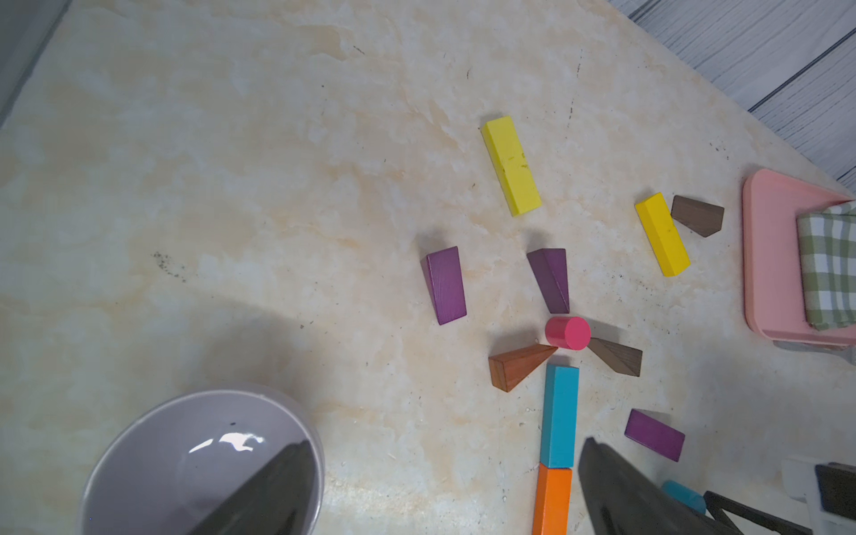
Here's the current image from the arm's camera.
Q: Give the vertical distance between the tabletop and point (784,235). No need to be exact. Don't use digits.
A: Zero centimetres
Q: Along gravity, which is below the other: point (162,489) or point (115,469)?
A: Point (162,489)
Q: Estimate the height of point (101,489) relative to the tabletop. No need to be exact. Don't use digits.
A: Six centimetres
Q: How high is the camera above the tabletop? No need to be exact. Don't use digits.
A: Twenty-six centimetres
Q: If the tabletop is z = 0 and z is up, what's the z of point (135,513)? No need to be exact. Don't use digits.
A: Four centimetres
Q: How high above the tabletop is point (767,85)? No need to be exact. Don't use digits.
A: Two centimetres
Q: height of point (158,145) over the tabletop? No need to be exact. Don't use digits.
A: Zero centimetres
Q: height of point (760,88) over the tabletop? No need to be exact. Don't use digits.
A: Two centimetres
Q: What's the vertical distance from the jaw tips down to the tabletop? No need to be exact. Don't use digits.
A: Seventeen centimetres
